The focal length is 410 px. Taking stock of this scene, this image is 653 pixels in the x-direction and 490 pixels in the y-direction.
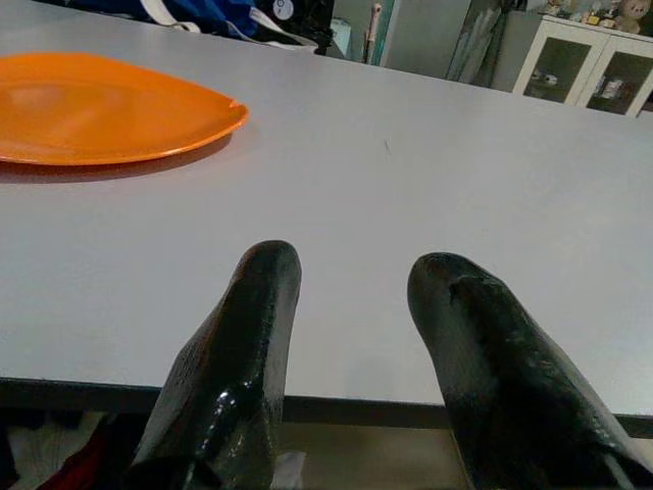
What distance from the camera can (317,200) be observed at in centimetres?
25.1

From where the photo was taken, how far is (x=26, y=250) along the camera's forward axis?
17.0 cm

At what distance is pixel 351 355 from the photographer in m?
0.15

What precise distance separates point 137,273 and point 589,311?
8.27 inches

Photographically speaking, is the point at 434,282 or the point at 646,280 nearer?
the point at 434,282

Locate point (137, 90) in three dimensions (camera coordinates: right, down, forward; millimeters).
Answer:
(-168, -132, 364)

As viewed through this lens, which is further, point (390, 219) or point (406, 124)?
point (406, 124)

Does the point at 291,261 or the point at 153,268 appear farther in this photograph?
the point at 153,268

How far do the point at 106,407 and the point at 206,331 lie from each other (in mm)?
89

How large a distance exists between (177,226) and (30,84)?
24.3 centimetres

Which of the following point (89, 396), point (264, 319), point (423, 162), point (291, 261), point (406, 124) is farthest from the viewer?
point (406, 124)

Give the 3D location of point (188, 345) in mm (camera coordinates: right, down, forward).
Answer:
(-23, 18, 68)

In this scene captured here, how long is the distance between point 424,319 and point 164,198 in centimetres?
17.3

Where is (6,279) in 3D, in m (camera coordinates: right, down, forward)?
(-0.121, 0.015, 0.155)

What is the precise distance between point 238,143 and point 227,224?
0.11m

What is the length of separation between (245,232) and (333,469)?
78.2 cm

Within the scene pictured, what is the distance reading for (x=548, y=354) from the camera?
62mm

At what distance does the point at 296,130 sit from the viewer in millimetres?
351

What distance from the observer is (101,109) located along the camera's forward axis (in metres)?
0.31

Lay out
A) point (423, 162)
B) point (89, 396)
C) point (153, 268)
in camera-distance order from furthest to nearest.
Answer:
point (423, 162)
point (153, 268)
point (89, 396)

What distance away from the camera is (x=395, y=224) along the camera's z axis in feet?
0.79

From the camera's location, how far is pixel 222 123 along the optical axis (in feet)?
1.03

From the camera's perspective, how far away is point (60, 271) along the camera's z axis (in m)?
0.16
